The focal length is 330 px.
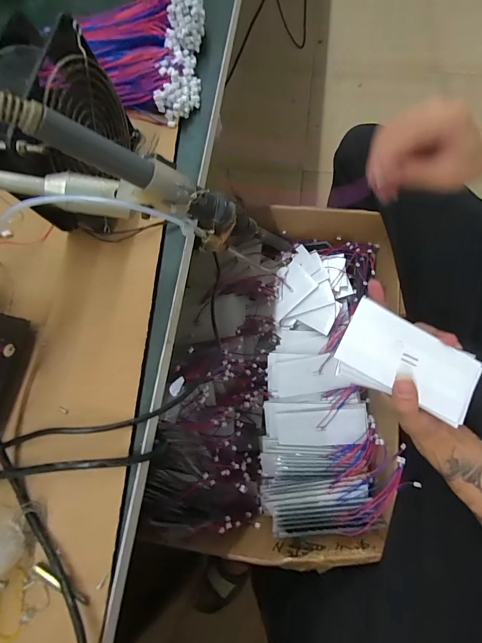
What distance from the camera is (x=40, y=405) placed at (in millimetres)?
285

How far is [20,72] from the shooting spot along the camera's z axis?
0.199 m

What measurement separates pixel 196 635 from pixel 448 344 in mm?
1091

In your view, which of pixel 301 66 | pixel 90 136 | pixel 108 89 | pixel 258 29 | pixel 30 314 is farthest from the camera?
pixel 301 66

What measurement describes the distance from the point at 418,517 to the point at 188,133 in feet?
2.060

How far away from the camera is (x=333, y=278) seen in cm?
61.4

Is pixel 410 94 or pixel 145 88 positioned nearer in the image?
pixel 145 88

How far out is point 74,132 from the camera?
134 millimetres

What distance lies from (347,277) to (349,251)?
2.08 inches

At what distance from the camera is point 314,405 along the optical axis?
21.68 inches

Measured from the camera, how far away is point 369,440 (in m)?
0.524

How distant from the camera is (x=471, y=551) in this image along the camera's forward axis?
484 millimetres

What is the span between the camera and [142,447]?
0.271 meters

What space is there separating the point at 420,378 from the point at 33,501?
328 mm

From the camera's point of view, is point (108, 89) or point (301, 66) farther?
point (301, 66)

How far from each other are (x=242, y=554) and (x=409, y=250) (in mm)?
474

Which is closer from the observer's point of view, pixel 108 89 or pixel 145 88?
pixel 108 89

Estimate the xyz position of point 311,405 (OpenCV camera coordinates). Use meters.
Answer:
(0.118, 0.131, 0.552)

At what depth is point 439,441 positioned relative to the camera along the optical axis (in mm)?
367

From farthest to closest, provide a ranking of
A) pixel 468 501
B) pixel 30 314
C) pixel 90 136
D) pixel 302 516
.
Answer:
pixel 302 516, pixel 468 501, pixel 30 314, pixel 90 136

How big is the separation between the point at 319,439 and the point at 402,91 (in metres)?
1.368

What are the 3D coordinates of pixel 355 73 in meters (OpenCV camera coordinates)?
(0.459, -0.994, 1.164)

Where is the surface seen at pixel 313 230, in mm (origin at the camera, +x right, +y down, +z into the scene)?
(138, -174, 600)
